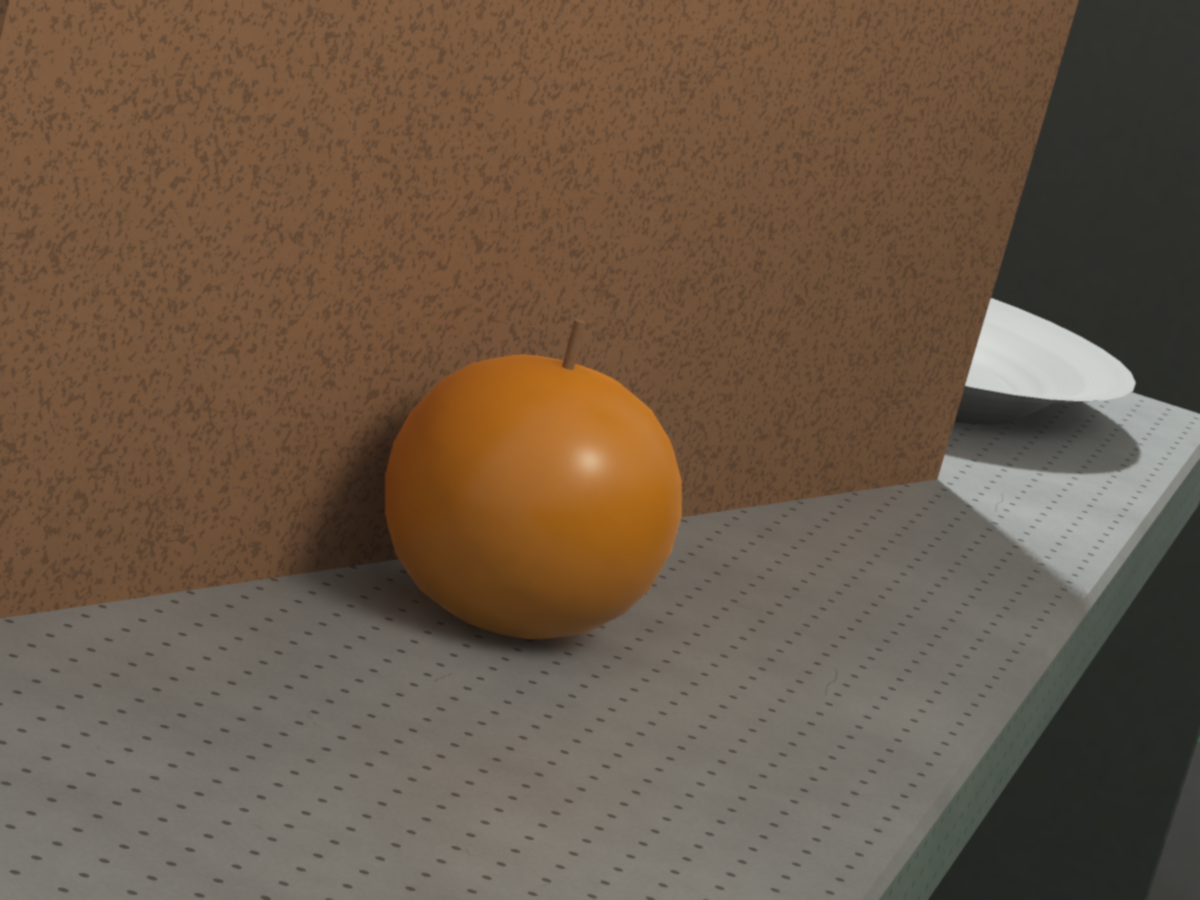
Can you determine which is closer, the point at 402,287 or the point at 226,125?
the point at 226,125

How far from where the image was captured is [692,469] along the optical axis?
3.157 ft

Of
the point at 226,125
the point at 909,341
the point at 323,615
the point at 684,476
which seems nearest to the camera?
the point at 226,125

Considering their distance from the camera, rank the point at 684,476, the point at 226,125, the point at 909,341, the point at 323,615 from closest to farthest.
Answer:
the point at 226,125, the point at 323,615, the point at 684,476, the point at 909,341

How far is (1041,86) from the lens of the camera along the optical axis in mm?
1038

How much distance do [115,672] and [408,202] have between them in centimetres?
12.8

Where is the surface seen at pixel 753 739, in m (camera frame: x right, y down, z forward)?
(0.031, 0.058, 0.818)

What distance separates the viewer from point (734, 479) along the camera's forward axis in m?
0.981

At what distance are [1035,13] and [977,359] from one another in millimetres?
201

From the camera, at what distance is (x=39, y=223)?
0.737 meters

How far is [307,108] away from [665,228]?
0.144 metres

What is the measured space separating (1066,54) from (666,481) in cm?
65.2

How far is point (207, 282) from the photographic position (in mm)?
783

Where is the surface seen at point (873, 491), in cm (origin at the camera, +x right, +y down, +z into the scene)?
(7.0, 1.1, 103.9)

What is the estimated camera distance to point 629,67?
0.878 metres

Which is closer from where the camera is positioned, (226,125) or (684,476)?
(226,125)

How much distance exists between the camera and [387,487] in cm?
83.2

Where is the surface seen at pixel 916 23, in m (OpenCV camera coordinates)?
(0.076, -0.102, 0.973)

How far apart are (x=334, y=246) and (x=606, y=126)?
3.55 inches

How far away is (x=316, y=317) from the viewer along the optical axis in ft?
2.680

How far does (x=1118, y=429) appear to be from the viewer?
1186 mm

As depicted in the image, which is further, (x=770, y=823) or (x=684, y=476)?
(x=684, y=476)

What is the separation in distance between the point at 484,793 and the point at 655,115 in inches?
8.02
